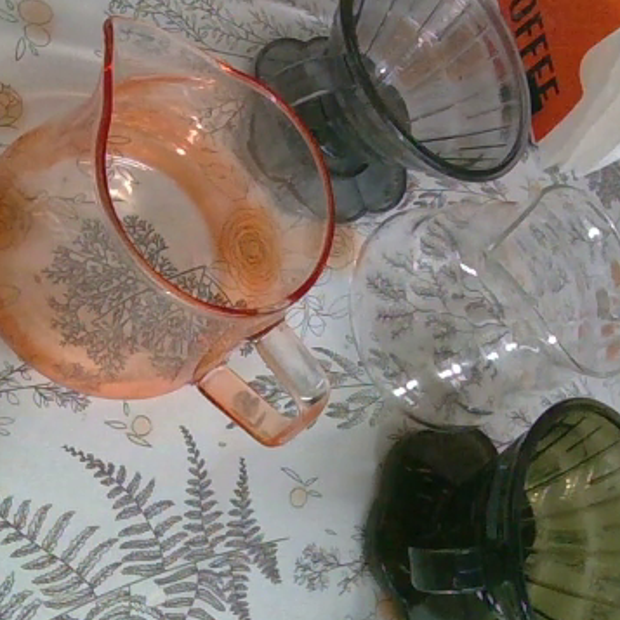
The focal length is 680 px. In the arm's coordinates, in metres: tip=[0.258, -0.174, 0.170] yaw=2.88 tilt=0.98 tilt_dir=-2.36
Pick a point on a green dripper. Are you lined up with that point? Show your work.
Green dripper: pixel (573, 544)
Where the gripper would land, going straight down: (18, 513)
Offset right in the image ≈ 0.222 m
Offset up in the image ≈ -0.016 m
Image right, in the arm's axes = (cos(yaw), sin(yaw)) = (cos(2.88), sin(2.88)) = (-0.966, 0.259)
Image up, in the arm's axes = (-sin(yaw), cos(yaw)) = (-0.259, -0.966)
Move = offset right · image right + offset up · image up = 0.222 · (-0.966, 0.259) + (-0.016) · (-0.259, -0.966) = (-0.210, 0.073) m
Goal = tip + move = (0.258, -0.174) + (-0.210, 0.073) = (0.048, -0.101) m
Length of the move = √((-0.210)² + 0.073²) = 0.222 m
Lined up (within 0.02 m)? 0.222 ≥ 0.02, so no
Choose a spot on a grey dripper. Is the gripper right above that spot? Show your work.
Grey dripper: pixel (426, 56)
Where the gripper would land, going straight down: (18, 513)
Offset right in the image ≈ 0.140 m
Offset up in the image ≈ 0.195 m
Image right, in the arm's axes = (cos(yaw), sin(yaw)) = (cos(2.88), sin(2.88)) = (-0.966, 0.259)
Image up, in the arm's axes = (-sin(yaw), cos(yaw)) = (-0.259, -0.966)
Move = offset right · image right + offset up · image up = 0.140 · (-0.966, 0.259) + 0.195 · (-0.259, -0.966) = (-0.186, -0.152) m
Goal = tip + move = (0.258, -0.174) + (-0.186, -0.152) = (0.072, -0.326) m
Length of the move = √((-0.186)² + (-0.152)²) = 0.240 m
Lined up (within 0.02 m)? 0.240 ≥ 0.02, so no
